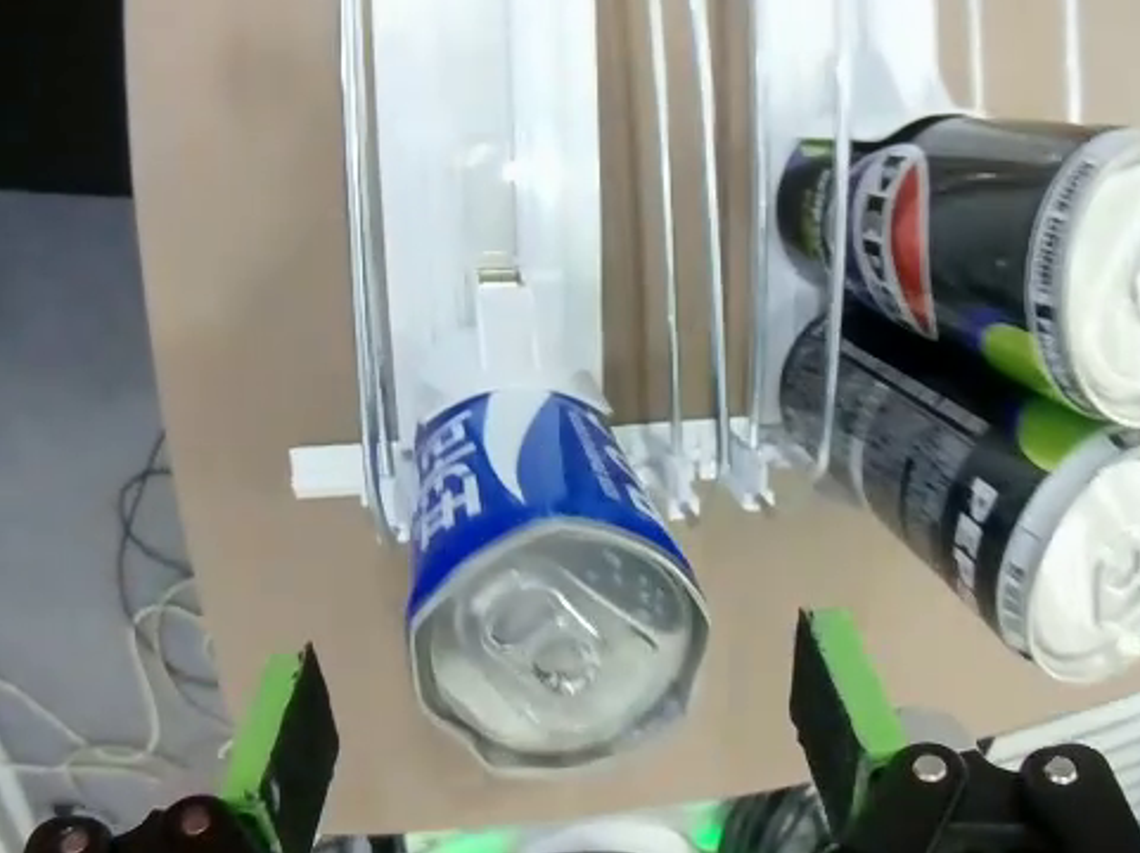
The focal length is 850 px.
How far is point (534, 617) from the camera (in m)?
0.14
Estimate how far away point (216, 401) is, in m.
0.26
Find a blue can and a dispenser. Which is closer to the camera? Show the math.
Blue can: at (517, 515), depth ≈ 13.7 cm
Dispenser: at (534, 86), depth ≈ 24.1 cm
Compare the depths: 13.7 < 24.1
Closer: blue can
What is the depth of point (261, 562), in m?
0.28
